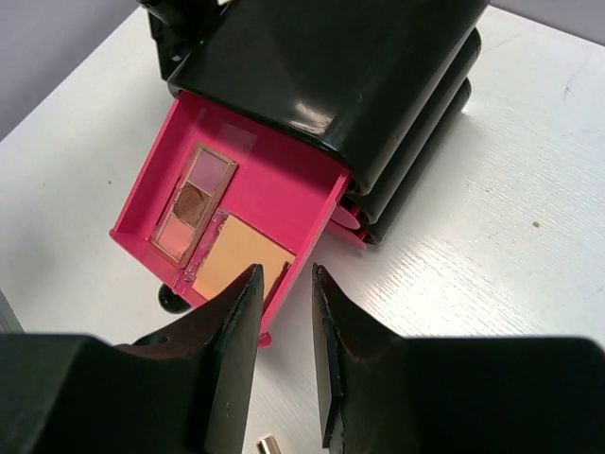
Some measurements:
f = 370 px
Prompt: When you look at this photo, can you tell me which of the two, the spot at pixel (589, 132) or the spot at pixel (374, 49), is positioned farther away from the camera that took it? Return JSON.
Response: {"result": "spot at pixel (589, 132)"}

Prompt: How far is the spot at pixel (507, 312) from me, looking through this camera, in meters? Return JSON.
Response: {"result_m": 0.339}

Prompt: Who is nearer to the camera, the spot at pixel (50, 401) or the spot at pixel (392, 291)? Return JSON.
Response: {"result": "spot at pixel (50, 401)"}

